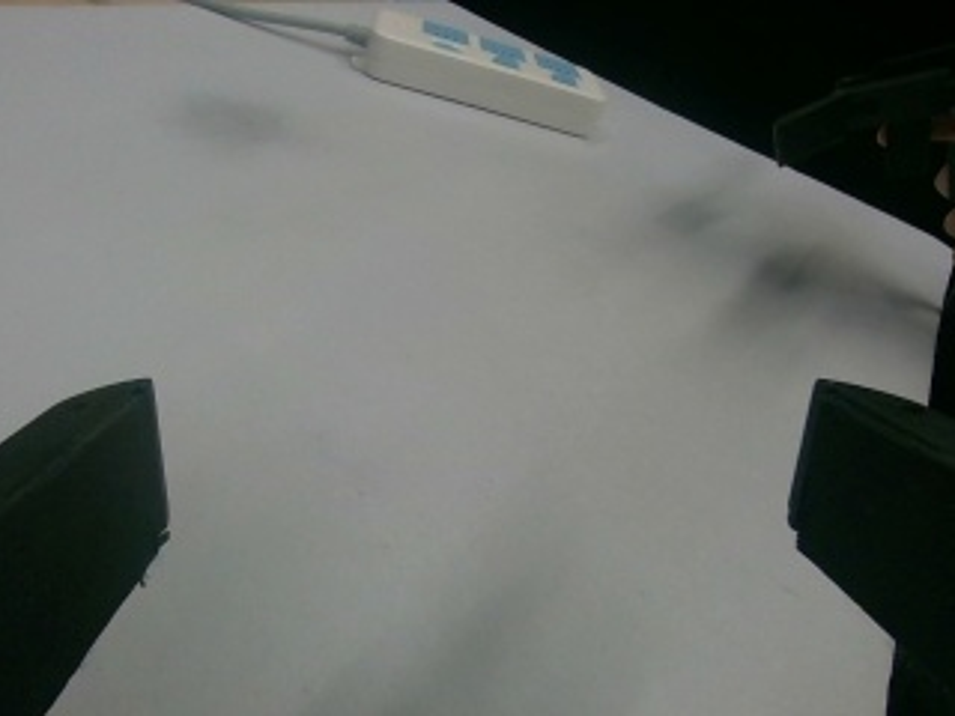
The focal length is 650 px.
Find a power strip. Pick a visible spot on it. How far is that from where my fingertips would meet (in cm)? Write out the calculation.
Where the fingertips would meet: pixel (473, 401), depth ≈ 11.4 cm
Power strip: pixel (425, 55), depth ≈ 42.0 cm
Ahead = object depth - fingertip depth = 42.0 - 11.4 = 30.6 cm
Right of the fingertips ≈ -0.5 cm
Down from the fingertips ≈ -20.5 cm
Total distance = √(ahead² + right² + down²) = √(30.6² + (-0.5)² + (-20.5)²) = 36.8 cm
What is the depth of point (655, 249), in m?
0.354
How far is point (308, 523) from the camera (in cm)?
17.2
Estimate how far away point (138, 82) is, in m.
0.338
